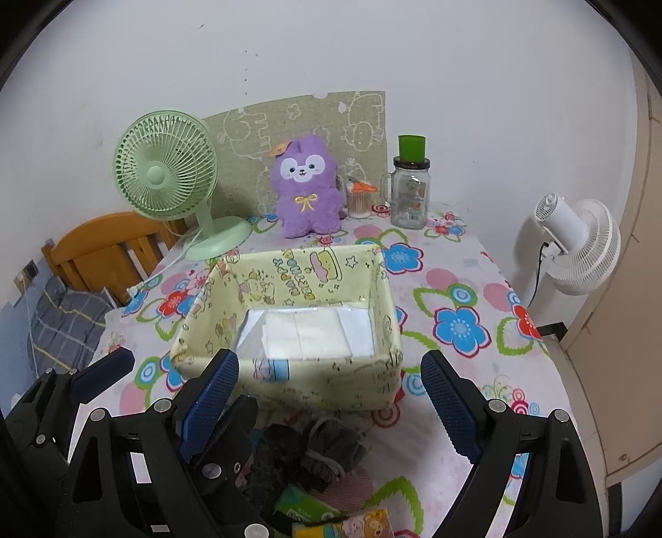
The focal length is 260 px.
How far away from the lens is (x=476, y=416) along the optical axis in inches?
2.51

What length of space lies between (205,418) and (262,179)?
0.595m

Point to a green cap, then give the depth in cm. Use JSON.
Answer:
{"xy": [412, 149], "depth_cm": 40.0}

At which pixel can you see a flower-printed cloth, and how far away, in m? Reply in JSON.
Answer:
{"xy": [455, 290], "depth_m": 0.350}

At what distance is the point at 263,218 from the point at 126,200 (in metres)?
0.341

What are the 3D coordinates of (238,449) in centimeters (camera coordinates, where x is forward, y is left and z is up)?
(7.8, 3.5, -6.4)

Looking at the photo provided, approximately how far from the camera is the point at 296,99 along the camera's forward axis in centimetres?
44.8

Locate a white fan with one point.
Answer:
(579, 244)

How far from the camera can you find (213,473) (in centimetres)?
6.0

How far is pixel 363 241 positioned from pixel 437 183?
0.922ft

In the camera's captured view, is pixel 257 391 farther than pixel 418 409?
No

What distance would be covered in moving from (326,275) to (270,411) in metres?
0.169

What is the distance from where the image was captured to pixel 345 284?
1.014ft

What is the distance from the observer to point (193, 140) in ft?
1.070

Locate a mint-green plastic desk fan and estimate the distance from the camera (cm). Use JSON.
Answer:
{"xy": [174, 186], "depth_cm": 35.6}

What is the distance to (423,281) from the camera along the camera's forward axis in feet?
1.225

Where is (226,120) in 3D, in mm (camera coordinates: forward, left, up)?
(469, 238, 380)

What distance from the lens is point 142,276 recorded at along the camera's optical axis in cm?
75.9

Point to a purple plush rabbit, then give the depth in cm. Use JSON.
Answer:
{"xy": [308, 186], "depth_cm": 46.9}

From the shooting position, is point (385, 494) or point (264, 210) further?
point (264, 210)

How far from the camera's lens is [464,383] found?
3.21 inches

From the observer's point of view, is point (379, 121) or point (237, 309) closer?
point (237, 309)
